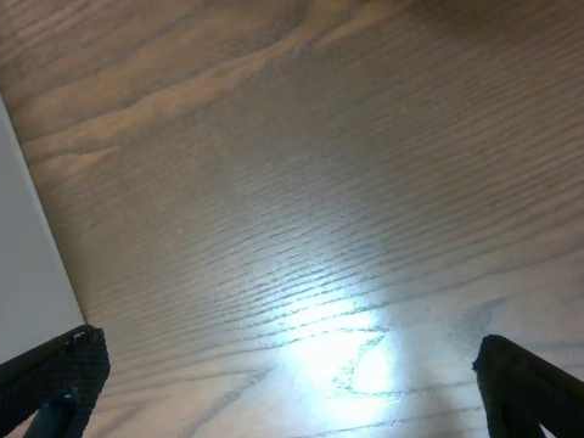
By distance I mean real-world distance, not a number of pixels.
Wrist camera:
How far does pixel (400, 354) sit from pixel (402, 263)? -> around 66 mm
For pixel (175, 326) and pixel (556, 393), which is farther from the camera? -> pixel (175, 326)
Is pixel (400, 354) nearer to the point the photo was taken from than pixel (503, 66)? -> no
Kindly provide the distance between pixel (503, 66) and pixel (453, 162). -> around 56 mm
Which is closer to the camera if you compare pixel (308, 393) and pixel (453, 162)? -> pixel (453, 162)
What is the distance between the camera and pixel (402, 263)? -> around 248 mm
